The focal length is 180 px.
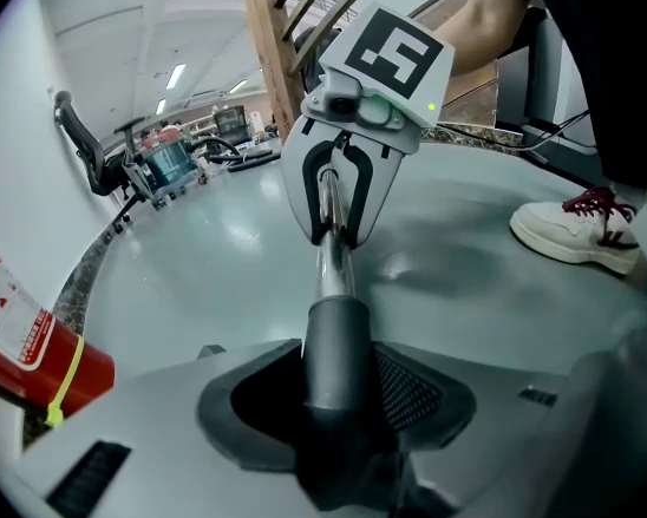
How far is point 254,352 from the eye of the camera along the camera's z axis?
0.075 metres

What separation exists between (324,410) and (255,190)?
62.2cm

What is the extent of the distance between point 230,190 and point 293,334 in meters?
0.696

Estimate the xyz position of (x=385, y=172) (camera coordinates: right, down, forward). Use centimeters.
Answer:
(5.5, -7.8, 14.5)

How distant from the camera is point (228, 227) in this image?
1.289 ft

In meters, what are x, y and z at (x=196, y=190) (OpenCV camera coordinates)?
(-0.767, -0.408, 0.913)

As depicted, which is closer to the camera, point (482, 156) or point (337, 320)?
point (337, 320)

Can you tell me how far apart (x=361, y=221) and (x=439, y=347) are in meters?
0.136

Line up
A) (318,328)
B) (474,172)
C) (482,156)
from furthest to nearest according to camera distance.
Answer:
1. (482,156)
2. (474,172)
3. (318,328)

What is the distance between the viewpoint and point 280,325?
0.183 m

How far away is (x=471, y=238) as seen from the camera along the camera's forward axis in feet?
0.692

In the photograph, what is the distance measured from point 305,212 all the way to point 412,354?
13.8 centimetres

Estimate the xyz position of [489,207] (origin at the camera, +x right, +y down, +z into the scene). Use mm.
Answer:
(317, -100, 255)

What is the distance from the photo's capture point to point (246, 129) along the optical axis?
246.7 centimetres

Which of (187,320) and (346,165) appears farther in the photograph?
(346,165)

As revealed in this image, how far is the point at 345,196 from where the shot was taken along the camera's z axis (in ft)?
1.215

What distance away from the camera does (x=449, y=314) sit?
0.148 m

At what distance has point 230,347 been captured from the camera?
0.564 ft

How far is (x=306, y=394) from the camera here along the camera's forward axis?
0.073 metres

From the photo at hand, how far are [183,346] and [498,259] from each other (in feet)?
1.382

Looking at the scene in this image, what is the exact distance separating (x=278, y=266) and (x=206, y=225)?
0.332 meters

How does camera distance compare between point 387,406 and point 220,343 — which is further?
point 220,343

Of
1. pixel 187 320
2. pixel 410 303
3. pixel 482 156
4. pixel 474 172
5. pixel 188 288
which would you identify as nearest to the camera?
pixel 410 303
